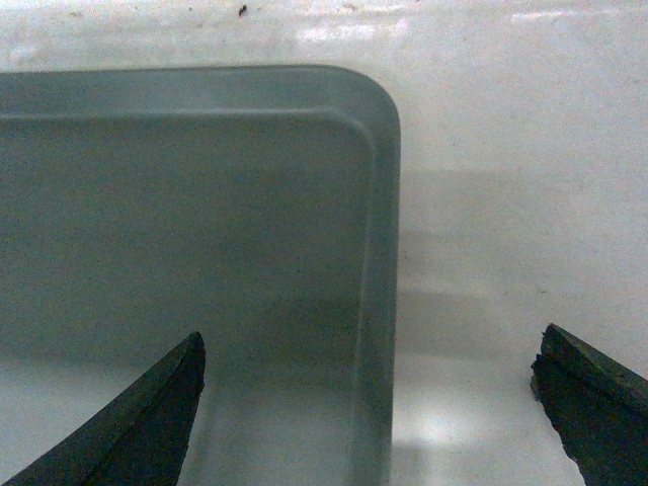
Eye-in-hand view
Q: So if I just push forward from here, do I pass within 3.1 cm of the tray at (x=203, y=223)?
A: Nope
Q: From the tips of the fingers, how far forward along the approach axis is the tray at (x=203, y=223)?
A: About 5.0 cm.
